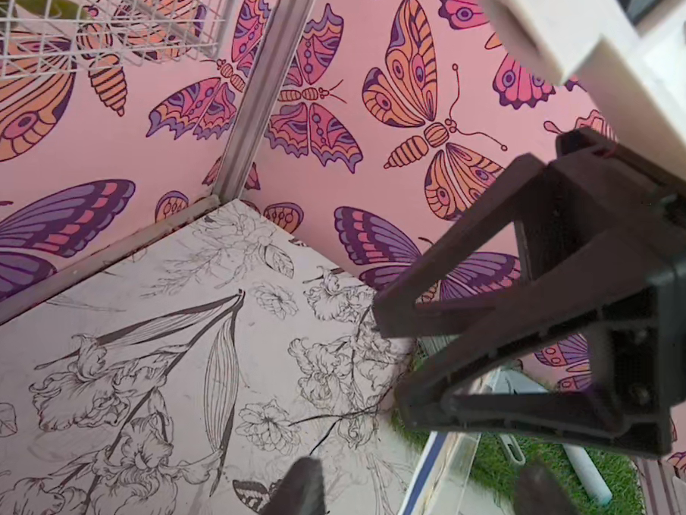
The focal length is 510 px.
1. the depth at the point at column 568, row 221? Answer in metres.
0.173 metres
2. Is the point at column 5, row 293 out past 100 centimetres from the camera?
no
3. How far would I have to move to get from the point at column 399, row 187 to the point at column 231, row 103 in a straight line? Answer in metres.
0.260 metres
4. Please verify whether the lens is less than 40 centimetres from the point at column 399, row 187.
no
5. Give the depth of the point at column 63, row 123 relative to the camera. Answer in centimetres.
49.6 centimetres
